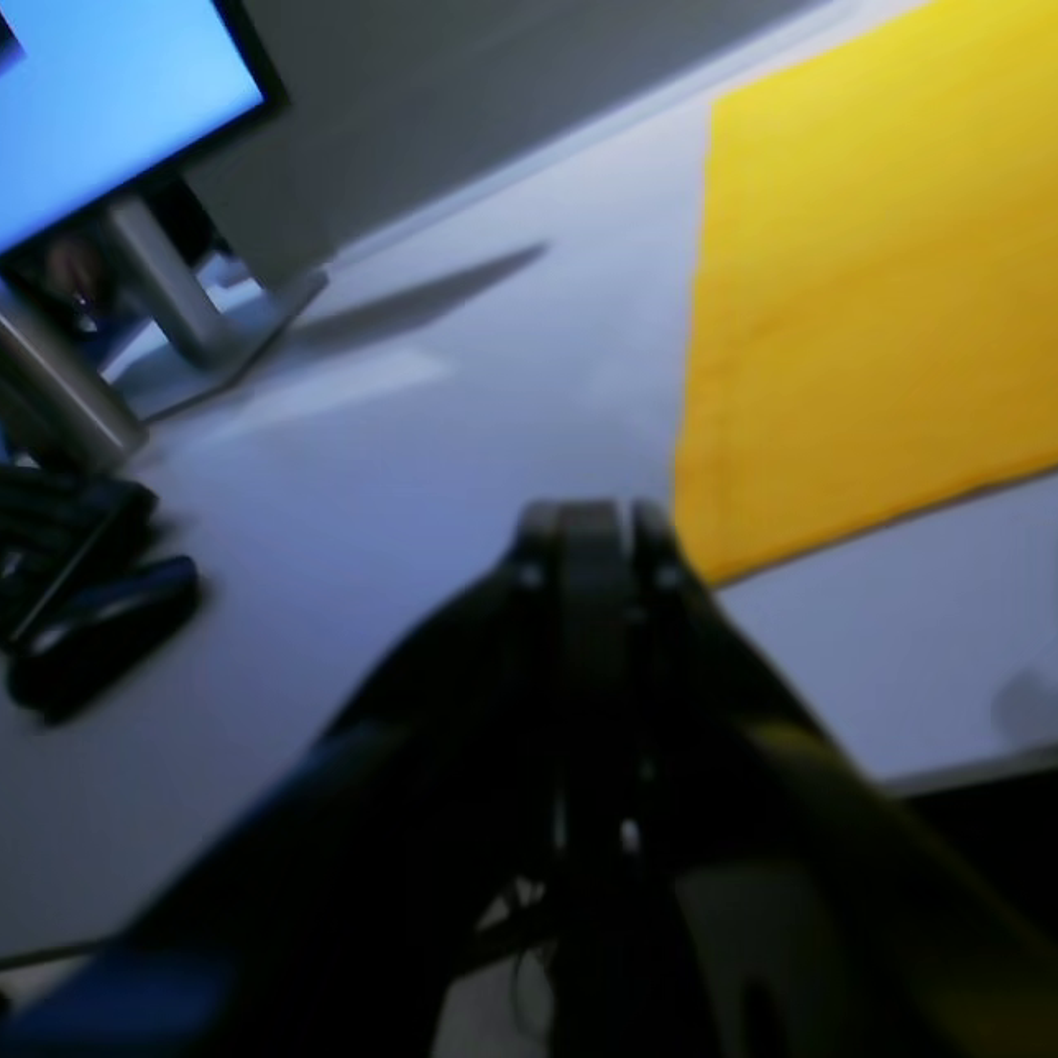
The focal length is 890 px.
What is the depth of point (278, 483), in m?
0.563
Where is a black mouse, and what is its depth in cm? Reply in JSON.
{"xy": [128, 613], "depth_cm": 46.4}
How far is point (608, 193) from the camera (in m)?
0.666
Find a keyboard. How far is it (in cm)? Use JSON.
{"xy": [33, 531], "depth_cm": 61.7}
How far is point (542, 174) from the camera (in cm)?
80.5
